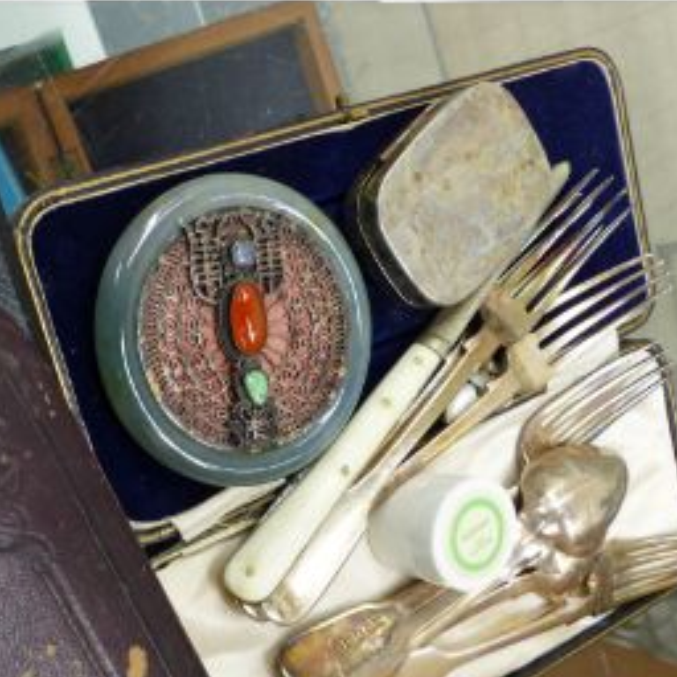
what's the real distance the knife with pale handle at (366, 432) to the open presentation case at (165, 495)
(A) 0.8 cm
(B) 3.5 cm
(C) 7.4 cm
(D) 1.7 cm
=> (C)
Measure the silver spoon at (429, 612) to the silver fork at (450, 654), straight line.
(A) 1.3 cm
(B) 13.6 cm
(C) 6.3 cm
(D) 2.9 cm
=> (D)
depth of the open presentation case at (165, 495)
(A) 112.0 cm
(B) 56.8 cm
(C) 435.5 cm
(D) 220.8 cm
=> (B)
Along the viewing direction, how far away is point (9, 633)?
(A) 47.0 cm
(B) 24.8 cm
(C) 89.2 cm
(D) 13.1 cm
=> (A)
What's the distance from my viewpoint to the knife with pale handle at (366, 432)?
(A) 57.0 cm
(B) 259.5 cm
(C) 121.7 cm
=> (A)
How far do you reckon point (302, 479) is from point (606, 641)?
(A) 11.1 cm
(B) 7.6 cm
(C) 16.4 cm
(D) 24.2 cm
=> (C)
